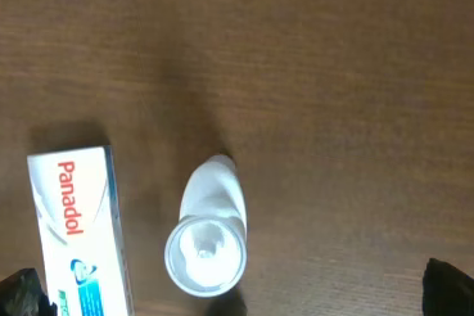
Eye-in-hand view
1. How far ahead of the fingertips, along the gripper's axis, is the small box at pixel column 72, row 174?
0.162m.
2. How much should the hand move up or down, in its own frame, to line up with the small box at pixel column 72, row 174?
Down 0.061m.
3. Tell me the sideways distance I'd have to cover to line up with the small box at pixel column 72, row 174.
Left 0.093m.
